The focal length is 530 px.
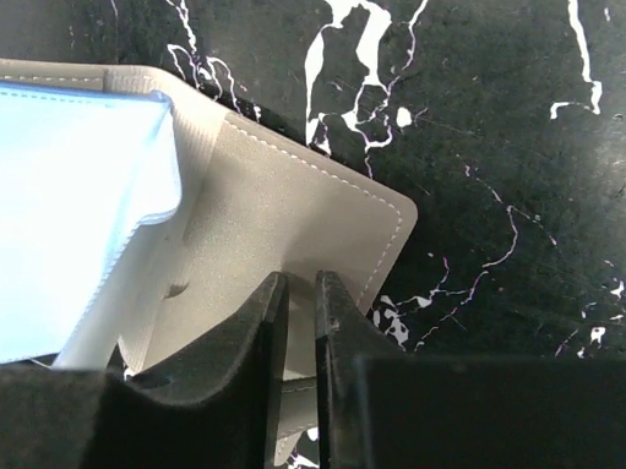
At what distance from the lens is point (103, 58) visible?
0.526 ft

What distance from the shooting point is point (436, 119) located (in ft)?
0.418

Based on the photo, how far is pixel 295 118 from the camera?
143 millimetres

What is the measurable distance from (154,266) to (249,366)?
0.305ft

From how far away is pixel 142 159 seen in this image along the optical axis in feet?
0.482

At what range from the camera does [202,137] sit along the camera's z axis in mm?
153

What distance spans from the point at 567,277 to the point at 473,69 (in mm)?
56

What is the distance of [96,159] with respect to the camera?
0.141 metres

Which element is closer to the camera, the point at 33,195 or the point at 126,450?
the point at 126,450

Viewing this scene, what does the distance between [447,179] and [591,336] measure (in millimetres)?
54

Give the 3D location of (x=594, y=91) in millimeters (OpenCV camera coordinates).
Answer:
(61, -31, 112)

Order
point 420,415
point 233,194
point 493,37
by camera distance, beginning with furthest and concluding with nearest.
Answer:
point 233,194
point 493,37
point 420,415

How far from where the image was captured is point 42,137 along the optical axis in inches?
5.19

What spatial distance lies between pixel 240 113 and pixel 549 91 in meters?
0.080

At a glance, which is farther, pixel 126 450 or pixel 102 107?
pixel 102 107

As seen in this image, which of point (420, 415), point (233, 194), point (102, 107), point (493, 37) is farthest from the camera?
point (233, 194)

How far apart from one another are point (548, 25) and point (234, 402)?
9.8 centimetres

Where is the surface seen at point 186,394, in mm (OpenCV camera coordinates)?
(-16, 20, 67)

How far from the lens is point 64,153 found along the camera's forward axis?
0.446 feet

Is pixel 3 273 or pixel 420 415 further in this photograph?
pixel 3 273

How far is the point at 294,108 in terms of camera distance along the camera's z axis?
142 mm

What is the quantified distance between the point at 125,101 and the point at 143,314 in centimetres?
7.7

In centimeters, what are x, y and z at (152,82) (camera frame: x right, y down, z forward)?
(-4.6, -4.4, 15.2)
